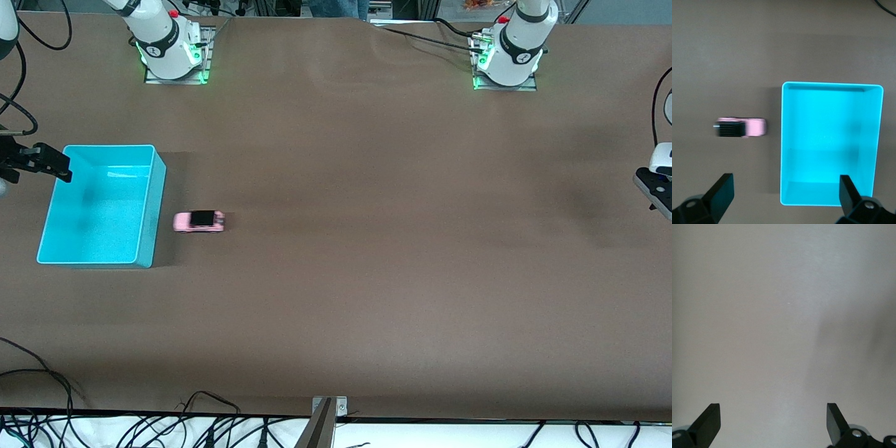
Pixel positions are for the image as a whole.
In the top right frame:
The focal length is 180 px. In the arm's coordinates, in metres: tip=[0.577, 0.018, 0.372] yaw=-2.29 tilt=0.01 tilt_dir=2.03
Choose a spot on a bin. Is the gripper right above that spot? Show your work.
Bin: pixel (869, 140)
Going straight down, the gripper lands at: (795, 116)
Offset right in the picture ≈ 0.195 m
Offset up in the picture ≈ -0.054 m
Picture right, in the arm's axes = (cos(yaw), sin(yaw)) = (cos(-2.29), sin(-2.29)) = (-0.659, -0.752)
Picture up, in the arm's axes = (-sin(yaw), cos(yaw)) = (0.752, -0.659)
Move = offset right × picture right + offset up × picture up = 0.195 × (-0.659, -0.752) + (-0.054) × (0.752, -0.659) = (-0.169, -0.111) m
Target = tip + move = (0.577, 0.018) + (-0.169, -0.111) = (0.408, -0.093) m
Length of the move = √((-0.169)² + (-0.111)²) = 0.202 m
Lined up (within 0.02 m)? 0.202 ≥ 0.02, so no
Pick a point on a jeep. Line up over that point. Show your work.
Jeep: pixel (741, 127)
Going straight down, the gripper lands at: (795, 116)
Offset right in the picture ≈ -0.140 m
Offset up in the picture ≈ -0.015 m
Picture right, in the arm's axes = (cos(yaw), sin(yaw)) = (cos(-2.29), sin(-2.29)) = (-0.659, -0.752)
Picture up, in the arm's axes = (-sin(yaw), cos(yaw)) = (0.752, -0.659)
Move = offset right × picture right + offset up × picture up = -0.140 × (-0.659, -0.752) + (-0.015) × (0.752, -0.659) = (0.081, 0.115) m
Target = tip + move = (0.577, 0.018) + (0.081, 0.115) = (0.658, 0.133) m
Length of the move = √(0.081² + 0.115²) = 0.141 m
Lined up before the move (within 0.02 m)? 0.141 ≥ 0.02, so no
